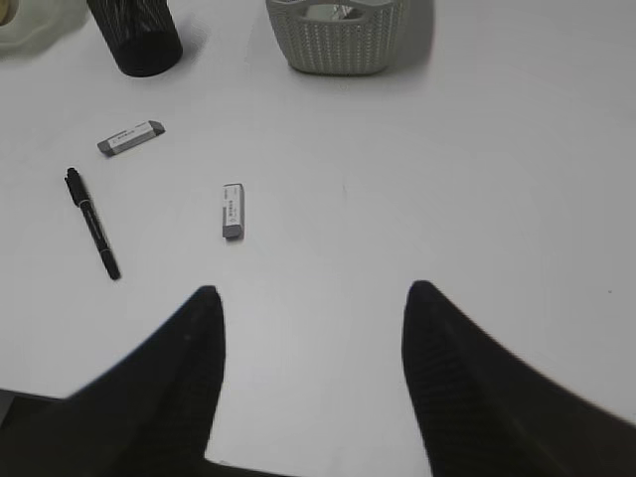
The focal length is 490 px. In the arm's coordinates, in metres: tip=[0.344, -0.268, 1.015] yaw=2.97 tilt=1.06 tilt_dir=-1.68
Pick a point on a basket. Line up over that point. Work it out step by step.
Basket: at (344, 41)
Going straight down, the gripper lands at: (354, 473)
Offset right in the image ≈ 0.017 m (measured parallel to the ground, though from here the point appears left of the landing spot)
Offset up in the image ≈ 0.369 m
Image right, in the arm's axes = (cos(yaw), sin(yaw)) = (cos(2.97), sin(2.97)) = (-0.985, 0.171)
Image up, in the arm's axes = (-sin(yaw), cos(yaw)) = (-0.171, -0.985)
Move = offset right × image right + offset up × image up = 0.017 × (-0.985, 0.171) + 0.369 × (-0.171, -0.985) = (-0.080, -0.361) m
Goal = tip + move = (0.344, -0.268) + (-0.080, -0.361) = (0.264, -0.629) m
Distance to move = √((-0.080)² + (-0.361)²) = 0.370 m
Lined up before moving (within 0.02 m)? 0.370 ≥ 0.02, so no
